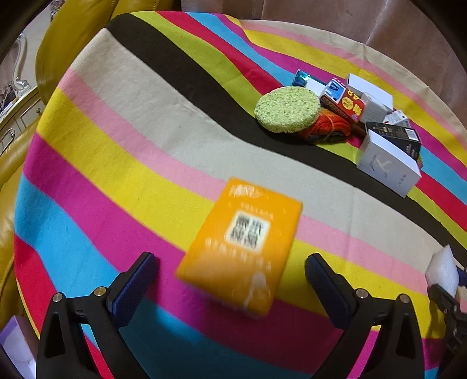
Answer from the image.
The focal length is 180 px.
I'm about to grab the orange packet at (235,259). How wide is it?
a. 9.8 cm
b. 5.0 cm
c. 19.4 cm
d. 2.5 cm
b
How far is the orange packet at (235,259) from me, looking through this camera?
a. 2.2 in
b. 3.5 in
b
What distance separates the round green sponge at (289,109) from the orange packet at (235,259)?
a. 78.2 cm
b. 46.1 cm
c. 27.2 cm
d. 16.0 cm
d
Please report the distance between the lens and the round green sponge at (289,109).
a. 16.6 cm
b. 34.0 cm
a
